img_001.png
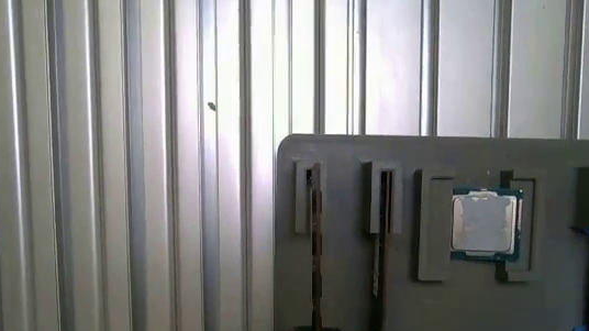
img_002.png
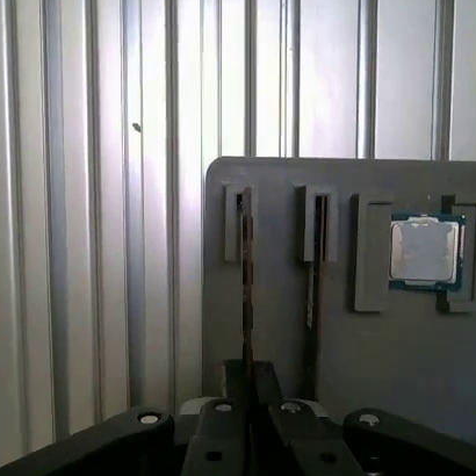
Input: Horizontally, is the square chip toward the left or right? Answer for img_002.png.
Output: right
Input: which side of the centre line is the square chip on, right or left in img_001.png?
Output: right
